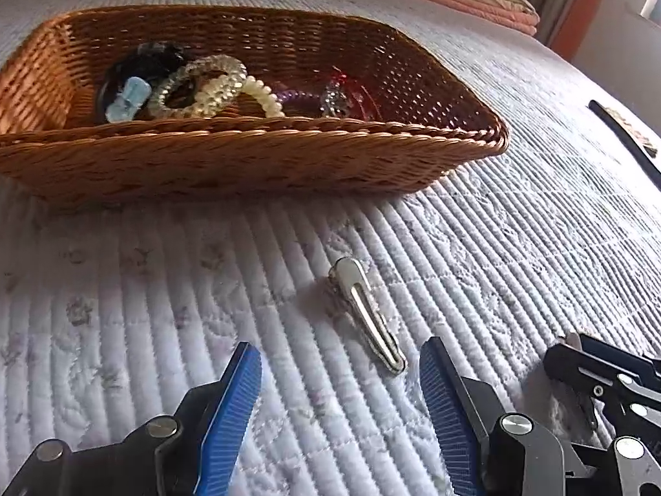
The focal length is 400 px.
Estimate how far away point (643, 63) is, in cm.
132.4
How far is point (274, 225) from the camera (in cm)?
20.0
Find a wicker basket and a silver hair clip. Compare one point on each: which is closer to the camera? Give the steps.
Wicker basket: pixel (67, 49), depth ≈ 20.4 cm
Silver hair clip: pixel (350, 282), depth ≈ 17.4 cm
Comparison: 17.4 < 20.4
Closer: silver hair clip
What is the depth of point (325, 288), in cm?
18.2
